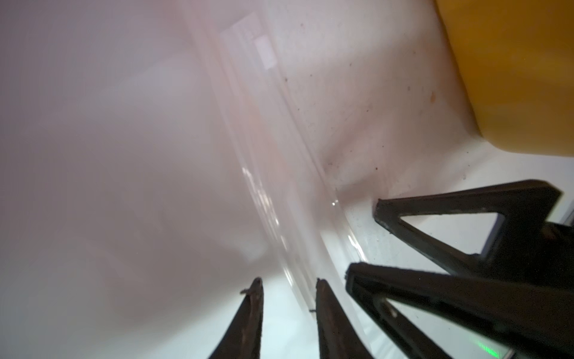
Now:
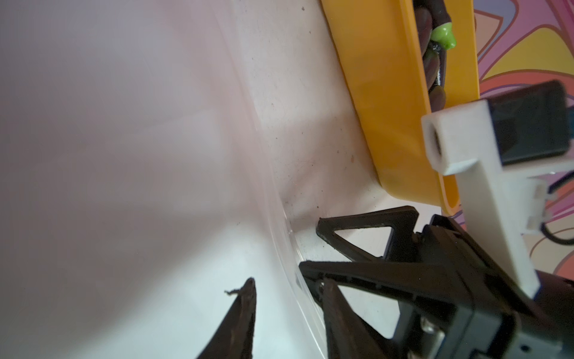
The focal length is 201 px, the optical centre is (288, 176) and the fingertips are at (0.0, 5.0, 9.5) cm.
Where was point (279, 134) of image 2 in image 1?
[315, 69]
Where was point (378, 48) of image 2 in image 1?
out of view
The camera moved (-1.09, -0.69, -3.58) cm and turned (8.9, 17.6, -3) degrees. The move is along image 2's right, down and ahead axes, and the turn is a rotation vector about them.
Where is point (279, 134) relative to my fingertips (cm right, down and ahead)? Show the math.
Match in image 1: (315, 69)
Lens distortion: small
With the camera's turn undone = (315, 69) rotated by (-8.9, -17.6, 3) degrees = (257, 106)
Disparity in y = 106 - 134 = -28 px
Pixels from centre = 106 - 176 = -70 px
Depth = (focal length · move down - pixels from centre · move ahead) / disparity = (201 · (-0.69) - (-70) · (-3.58)) / (-28) = (-138.69 - 250.6) / (-28) = -389.29 / (-28) = 13.9 cm
Right of the camera ≈ -0.6 cm
Down from the camera ≈ -2.7 cm
Offset = (right, down, depth) - fingertips = (-0.6, -2.7, 13.9) - (0.0, 5.0, 9.5) = (-0.6, -7.7, 4.4) cm
Would the fingertips close on that exact spot? no
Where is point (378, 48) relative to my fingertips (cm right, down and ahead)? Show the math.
Match in image 1: out of view, so can't triangulate
Estimated depth ≈ 15.9 cm
Right of the camera ≈ 7.2 cm
Down from the camera ≈ -9.5 cm
Offset = (right, down, depth) - fingertips = (7.2, -9.5, 15.9) - (0.0, 5.0, 9.5) = (7.2, -14.5, 6.4) cm
Would the fingertips close on that exact spot? no
